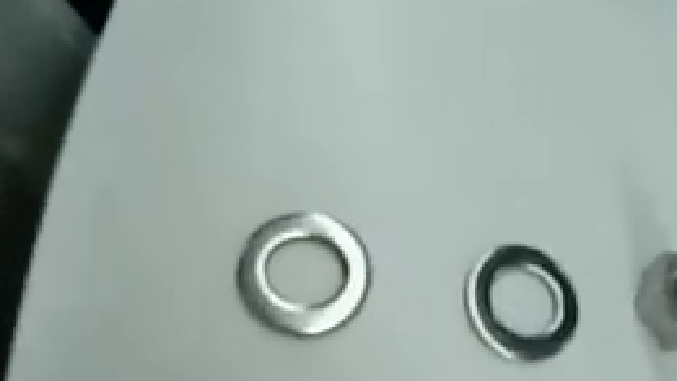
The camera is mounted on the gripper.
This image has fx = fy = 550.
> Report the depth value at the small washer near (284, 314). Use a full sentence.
The camera is separated from the small washer near (284, 314) by 14.4 cm.
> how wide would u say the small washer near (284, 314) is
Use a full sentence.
Width-wise, the small washer near (284, 314) comes in at 3.6 cm.
